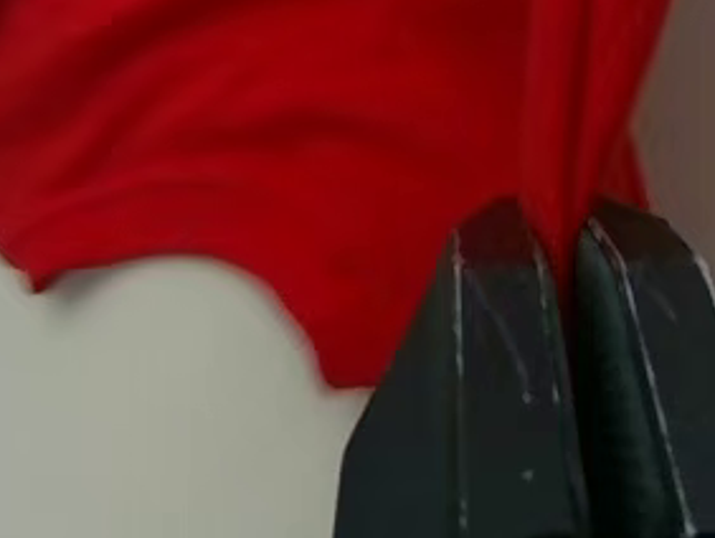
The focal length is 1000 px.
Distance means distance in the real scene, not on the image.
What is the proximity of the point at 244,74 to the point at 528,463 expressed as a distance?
0.18 m

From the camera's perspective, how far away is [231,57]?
23.6 centimetres

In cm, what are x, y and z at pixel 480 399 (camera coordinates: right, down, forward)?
(0.8, 0.8, 6.6)

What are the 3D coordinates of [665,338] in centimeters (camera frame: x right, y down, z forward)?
(2.1, 0.5, 6.9)

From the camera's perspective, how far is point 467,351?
6.9 centimetres

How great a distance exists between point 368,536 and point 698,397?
0.02m

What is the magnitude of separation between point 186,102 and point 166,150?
13mm

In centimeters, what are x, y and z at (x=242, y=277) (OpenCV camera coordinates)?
(-2.8, 0.2, 25.3)

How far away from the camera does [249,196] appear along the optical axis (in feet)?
0.74

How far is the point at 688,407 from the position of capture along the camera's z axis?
65mm

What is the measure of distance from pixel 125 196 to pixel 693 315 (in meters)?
0.20

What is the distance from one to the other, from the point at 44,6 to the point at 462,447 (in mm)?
260

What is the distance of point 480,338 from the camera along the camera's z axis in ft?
0.23

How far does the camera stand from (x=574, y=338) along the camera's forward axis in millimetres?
78

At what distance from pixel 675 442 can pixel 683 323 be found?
1.0 cm

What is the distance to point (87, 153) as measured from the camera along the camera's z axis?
0.27 meters

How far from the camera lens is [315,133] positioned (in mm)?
215

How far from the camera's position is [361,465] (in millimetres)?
67
